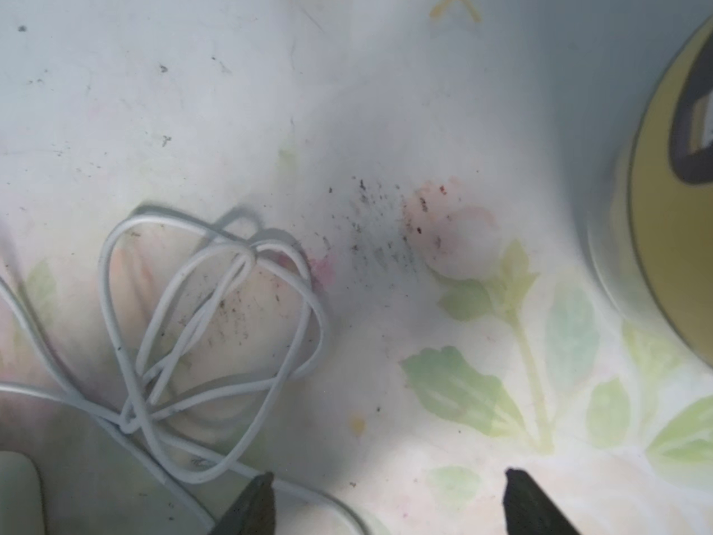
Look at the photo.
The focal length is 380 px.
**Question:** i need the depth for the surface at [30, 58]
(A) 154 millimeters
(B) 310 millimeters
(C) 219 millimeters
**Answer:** (C) 219 millimeters

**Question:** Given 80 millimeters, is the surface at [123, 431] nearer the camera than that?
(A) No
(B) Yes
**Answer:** (A) No

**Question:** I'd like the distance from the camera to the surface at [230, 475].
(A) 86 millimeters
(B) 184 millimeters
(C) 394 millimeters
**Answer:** (B) 184 millimeters

